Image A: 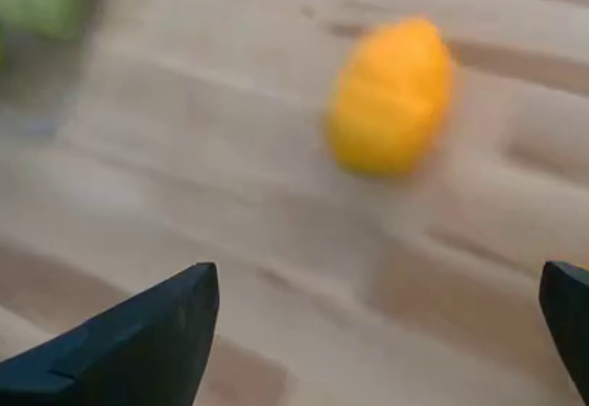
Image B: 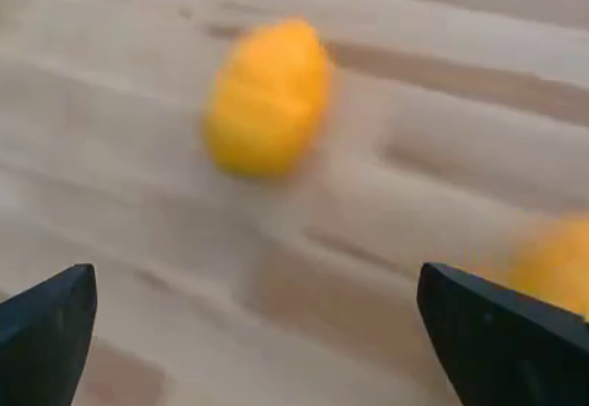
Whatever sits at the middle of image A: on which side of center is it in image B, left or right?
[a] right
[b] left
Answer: b
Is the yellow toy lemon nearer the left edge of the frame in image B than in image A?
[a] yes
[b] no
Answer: a
